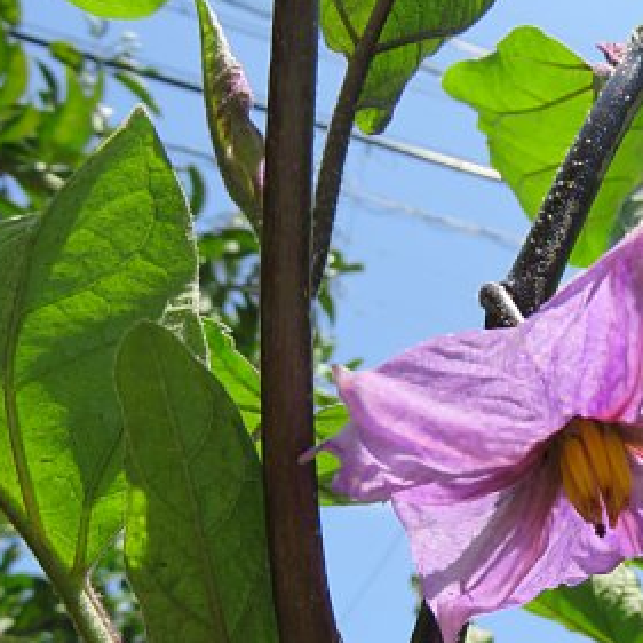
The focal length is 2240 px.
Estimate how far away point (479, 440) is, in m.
0.228
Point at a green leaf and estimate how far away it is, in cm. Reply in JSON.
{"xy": [202, 543], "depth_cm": 21.3}
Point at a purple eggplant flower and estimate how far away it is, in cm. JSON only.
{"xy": [564, 431], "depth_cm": 24.3}
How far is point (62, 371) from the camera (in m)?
0.233
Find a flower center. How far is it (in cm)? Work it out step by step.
Pixel: (593, 472)
Edge pixels: (582, 417), (605, 536)
Span in the image = √((605 − 582)² + (536 − 417)²) = 121 px
Real span ≈ 1.3 cm
Distance = focal length × real span ÷ span in the image = 2240 × 1.3 ÷ 121 = 24.1 cm
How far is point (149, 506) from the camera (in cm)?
21.3
